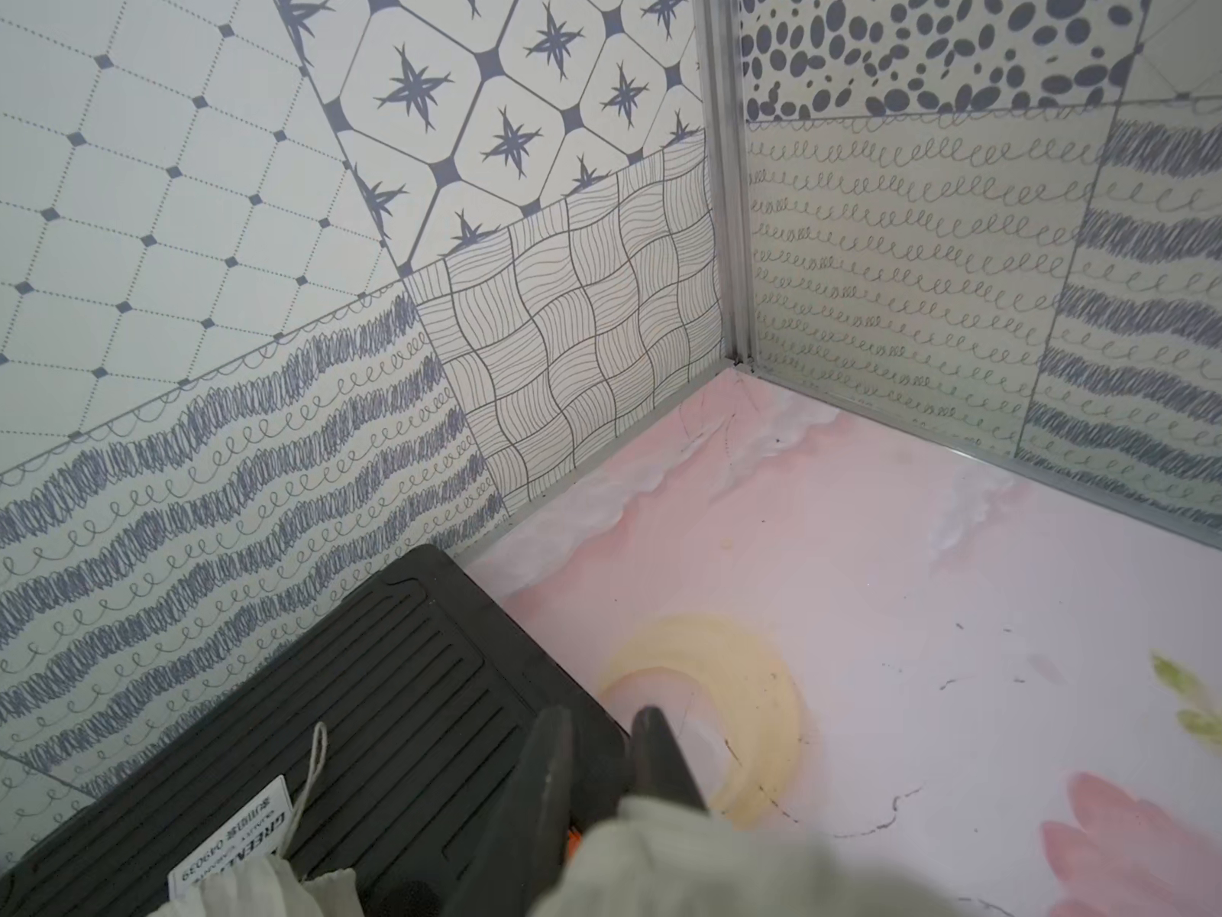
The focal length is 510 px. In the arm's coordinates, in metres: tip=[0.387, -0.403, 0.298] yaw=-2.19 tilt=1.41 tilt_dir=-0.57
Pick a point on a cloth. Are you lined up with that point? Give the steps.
Cloth: pixel (670, 858)
Where the gripper would land, going straight down: below the image
Error right in the image: about 0.014 m
Error up in the image: about -0.025 m, after correcting for the viewing angle (in raw pixels, the point is above the landing spot)
Image right, in the arm's axes = (cos(yaw), sin(yaw)) = (cos(-2.19), sin(-2.19)) = (-0.580, -0.814)
Image up, in the arm's axes = (-sin(yaw), cos(yaw)) = (0.814, -0.580)
Move = error right * image right + error up * image up = 0.014 * (-0.580, -0.814) + (-0.025) * (0.814, -0.580) = (-0.028, 0.003) m
Goal = tip + move = (0.387, -0.403) + (-0.028, 0.003) = (0.359, -0.400) m
Length of the move = sqrt((-0.028)^2 + 0.003^2) = 0.028 m
Lined up (within 0.02 m)? 0.028 >= 0.02, so no
